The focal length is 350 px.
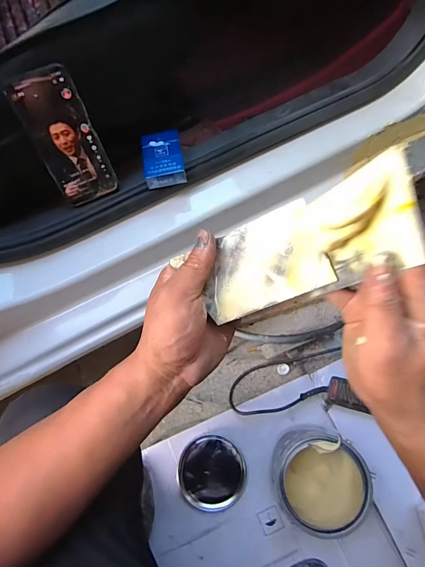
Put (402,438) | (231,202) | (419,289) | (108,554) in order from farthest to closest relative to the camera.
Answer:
(231,202), (108,554), (402,438), (419,289)

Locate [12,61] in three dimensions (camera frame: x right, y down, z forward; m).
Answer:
(-0.228, -0.253, 0.399)

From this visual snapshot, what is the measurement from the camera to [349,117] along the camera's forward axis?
0.567 meters

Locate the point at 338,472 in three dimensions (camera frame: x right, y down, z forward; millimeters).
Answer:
(224, 336, 622)

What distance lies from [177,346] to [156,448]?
1.706 ft

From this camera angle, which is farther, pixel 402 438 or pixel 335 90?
pixel 335 90

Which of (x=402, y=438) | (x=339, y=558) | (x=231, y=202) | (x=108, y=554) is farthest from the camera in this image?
(x=339, y=558)

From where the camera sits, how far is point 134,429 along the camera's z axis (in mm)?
313

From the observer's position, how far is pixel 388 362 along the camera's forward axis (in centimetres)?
24.5

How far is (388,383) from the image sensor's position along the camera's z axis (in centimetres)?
25.0

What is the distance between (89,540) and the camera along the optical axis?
1.177ft

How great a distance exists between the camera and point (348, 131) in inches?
22.16

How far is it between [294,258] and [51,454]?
0.267m

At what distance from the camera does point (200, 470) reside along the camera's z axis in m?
0.706

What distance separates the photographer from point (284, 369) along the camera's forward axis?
0.768 m

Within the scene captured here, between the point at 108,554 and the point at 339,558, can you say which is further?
the point at 339,558

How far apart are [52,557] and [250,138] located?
55.8 centimetres

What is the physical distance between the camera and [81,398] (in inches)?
12.67

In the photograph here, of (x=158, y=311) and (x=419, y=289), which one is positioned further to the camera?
(x=158, y=311)

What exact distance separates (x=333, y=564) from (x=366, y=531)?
0.276 feet

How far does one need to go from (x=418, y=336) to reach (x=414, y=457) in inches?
4.35

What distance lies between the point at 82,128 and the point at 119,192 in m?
0.095

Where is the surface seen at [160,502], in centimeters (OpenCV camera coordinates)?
(-10.2, 42.8, 68.6)
